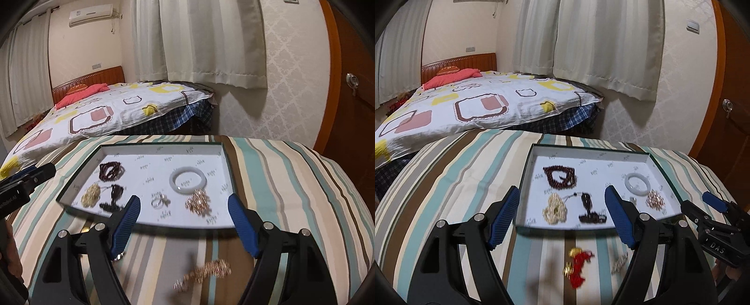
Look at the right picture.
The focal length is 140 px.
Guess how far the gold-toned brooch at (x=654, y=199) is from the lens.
about 9.8 inches
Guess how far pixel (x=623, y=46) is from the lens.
about 25.9 inches
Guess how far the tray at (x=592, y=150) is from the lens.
about 13.9 inches
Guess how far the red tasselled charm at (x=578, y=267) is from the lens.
about 5.8 inches
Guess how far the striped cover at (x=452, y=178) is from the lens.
about 9.7 inches
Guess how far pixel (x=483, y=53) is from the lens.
about 71.6 inches
